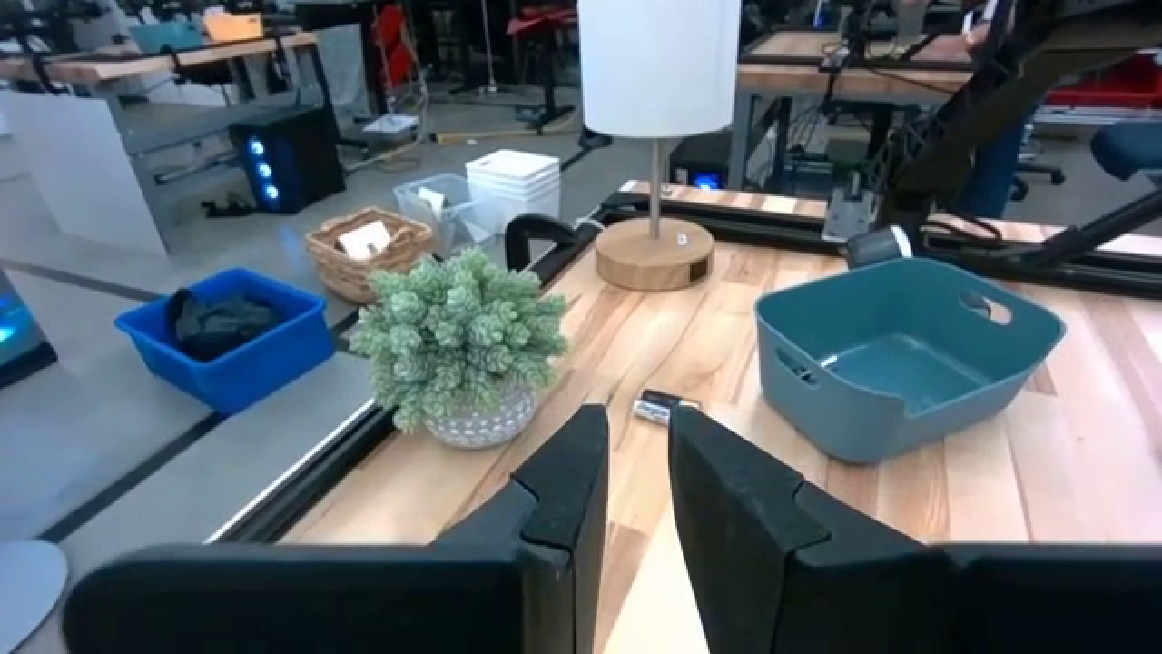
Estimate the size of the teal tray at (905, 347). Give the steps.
Real span ~ 21.9 cm
Edges: (765, 394), (1052, 313)
Apparent span = sqrt((1052 - 765)**2 + (394 - 313)**2) = 298 px
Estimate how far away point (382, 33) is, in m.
4.428
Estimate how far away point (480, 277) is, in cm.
41.0
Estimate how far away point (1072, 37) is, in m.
0.389
